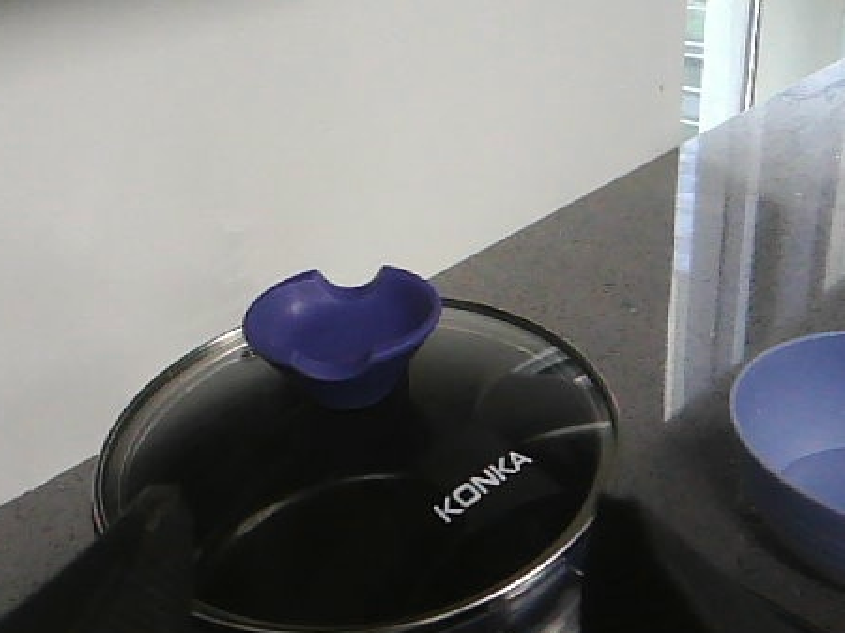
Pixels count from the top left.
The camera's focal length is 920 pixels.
Prompt: To line up sideways with the lid knob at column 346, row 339, should the gripper move to the left or to the right?
Response: Left

Prompt: In the camera image, is the lid knob up or down from the pot at column 387, row 451?
Response: Up

